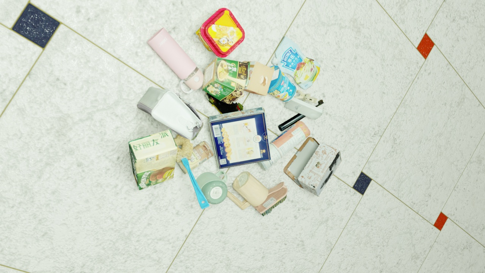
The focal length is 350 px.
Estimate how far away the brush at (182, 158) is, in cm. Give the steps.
Opposite edges: (181, 136), (201, 208)
Real size across the line of sight ≈ 23.0 cm
Size in pixels = √((201 − 181)² + (208 − 136)²) = 75 px
Depth = focal length × real size ÷ size in pixels = 350 × 23.0 ÷ 75 = 107.3 cm
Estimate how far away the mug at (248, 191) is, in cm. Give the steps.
Opposite edges: (236, 177), (264, 201)
Real size across the line of sight ≈ 13.3 cm
Size in pixels = √((264 − 236)² + (201 − 177)²) = 37 px
Depth = focal length × real size ÷ size in pixels = 350 × 13.3 ÷ 37 = 125.8 cm
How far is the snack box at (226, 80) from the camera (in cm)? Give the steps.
Opposite edges: (228, 59), (222, 101)
Real size across the line of sight ≈ 12.9 cm
Size in pixels = √((228 − 222)² + (101 − 59)²) = 42 px
Depth = focal length × real size ÷ size in pixels = 350 × 12.9 ÷ 42 = 107.5 cm
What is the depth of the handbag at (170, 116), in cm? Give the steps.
Opposite edges: (145, 93), (200, 129)
Real size across the line of sight ≈ 18.9 cm
Size in pixels = √((200 − 145)² + (129 − 93)²) = 66 px
Depth = focal length × real size ÷ size in pixels = 350 × 18.9 ÷ 66 = 100.2 cm
